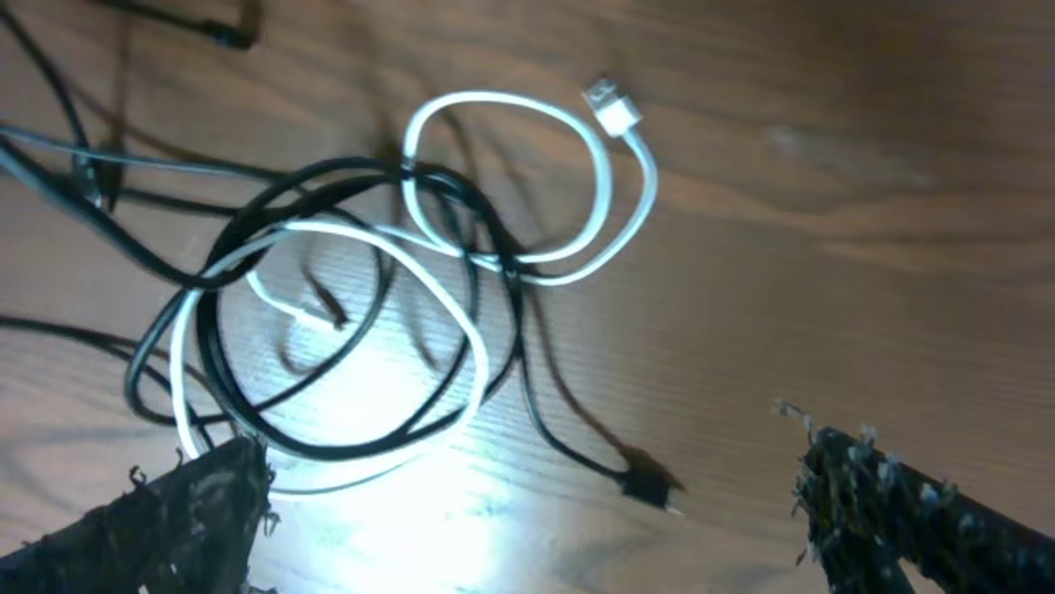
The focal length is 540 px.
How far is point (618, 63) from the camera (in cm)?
24.9
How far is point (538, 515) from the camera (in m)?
0.30
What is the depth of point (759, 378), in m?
0.28
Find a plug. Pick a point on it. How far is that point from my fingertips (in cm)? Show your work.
Where the fingertips would meet: at (521, 491), depth: about 9.5 cm
Plug: at (617, 114), depth: about 25.2 cm
Forward = object depth - fingertip depth = 25.2 - 9.5 = 15.7 cm
Right of the fingertips: about 4.5 cm
Down from the fingertips: about -12.0 cm
Total distance = sqrt(forward^2 + right^2 + down^2) = sqrt(15.7^2 + 4.5^2 + (-12.0)^2) = 20.3 cm
